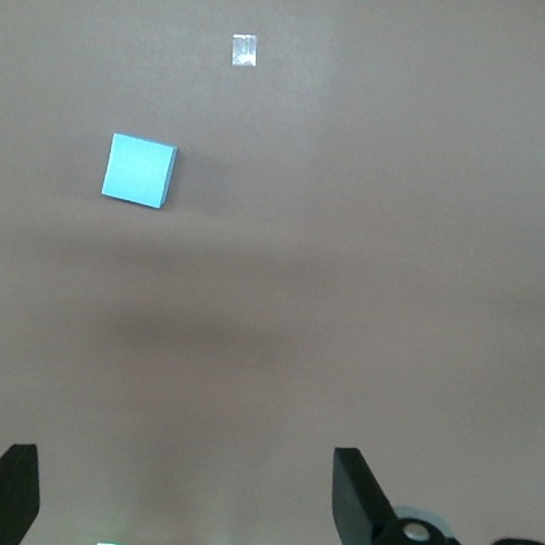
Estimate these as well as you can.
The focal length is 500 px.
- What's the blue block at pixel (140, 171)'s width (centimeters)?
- Around 6.1cm across.
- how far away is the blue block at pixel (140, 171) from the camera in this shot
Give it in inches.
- The depth is 19.6in.
